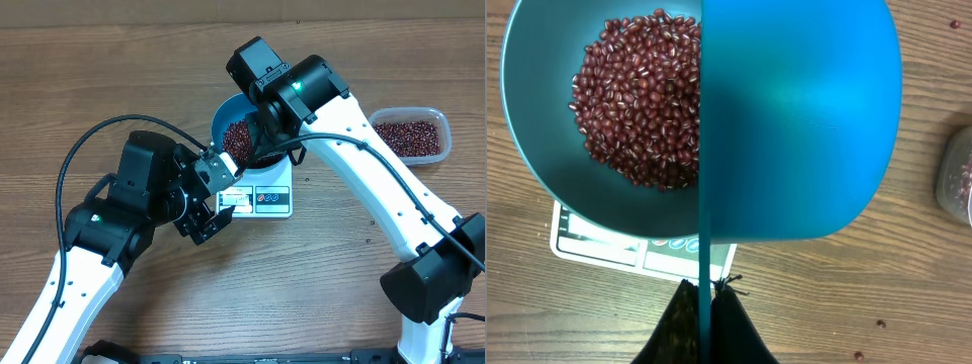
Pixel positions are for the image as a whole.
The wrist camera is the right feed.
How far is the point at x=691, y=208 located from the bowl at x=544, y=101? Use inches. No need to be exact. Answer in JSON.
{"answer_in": 4}
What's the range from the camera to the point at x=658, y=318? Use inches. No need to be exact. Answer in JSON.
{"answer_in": 12}
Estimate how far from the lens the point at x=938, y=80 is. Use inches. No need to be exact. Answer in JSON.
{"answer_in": 11}
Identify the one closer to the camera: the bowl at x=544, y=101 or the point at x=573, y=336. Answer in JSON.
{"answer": "bowl at x=544, y=101"}
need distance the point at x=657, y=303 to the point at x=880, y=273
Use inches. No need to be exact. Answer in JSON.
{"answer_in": 8}
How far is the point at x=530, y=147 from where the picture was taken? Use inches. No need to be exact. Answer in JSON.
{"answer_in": 7}
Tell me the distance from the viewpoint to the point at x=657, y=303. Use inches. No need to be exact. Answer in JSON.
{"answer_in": 12}
